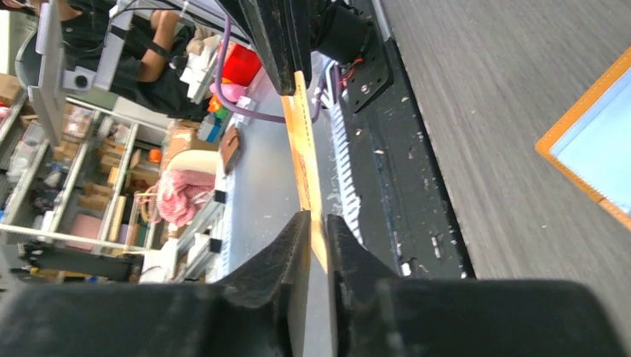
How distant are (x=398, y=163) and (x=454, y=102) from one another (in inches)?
3.11

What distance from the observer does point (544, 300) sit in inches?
1.26

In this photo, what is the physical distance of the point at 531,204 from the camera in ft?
0.808

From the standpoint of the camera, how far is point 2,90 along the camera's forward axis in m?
3.506

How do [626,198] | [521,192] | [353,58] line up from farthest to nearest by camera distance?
[353,58] → [521,192] → [626,198]

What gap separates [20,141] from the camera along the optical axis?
3.498 metres

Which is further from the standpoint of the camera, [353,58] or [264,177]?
[264,177]

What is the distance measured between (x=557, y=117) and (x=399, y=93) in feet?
0.584

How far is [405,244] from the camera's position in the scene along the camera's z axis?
332mm

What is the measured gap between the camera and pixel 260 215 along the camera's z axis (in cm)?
62.6

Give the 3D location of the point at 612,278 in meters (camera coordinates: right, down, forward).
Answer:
(0.164, 0.055, 0.197)

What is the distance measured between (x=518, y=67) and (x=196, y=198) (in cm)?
158.6

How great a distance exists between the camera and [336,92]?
511 mm

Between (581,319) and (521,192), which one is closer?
(581,319)

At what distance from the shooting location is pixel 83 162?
3.764 metres

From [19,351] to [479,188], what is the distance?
296 mm

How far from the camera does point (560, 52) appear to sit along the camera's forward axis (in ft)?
0.845

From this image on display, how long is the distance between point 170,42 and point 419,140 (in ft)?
4.774

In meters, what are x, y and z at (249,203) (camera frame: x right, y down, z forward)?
(-0.119, 0.045, 0.677)

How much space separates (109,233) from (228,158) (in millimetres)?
3329

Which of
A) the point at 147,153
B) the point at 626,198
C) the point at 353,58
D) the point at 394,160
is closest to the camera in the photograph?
the point at 626,198

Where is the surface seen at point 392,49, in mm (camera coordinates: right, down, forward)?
(92, -154, 436)

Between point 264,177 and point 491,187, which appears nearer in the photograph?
point 491,187
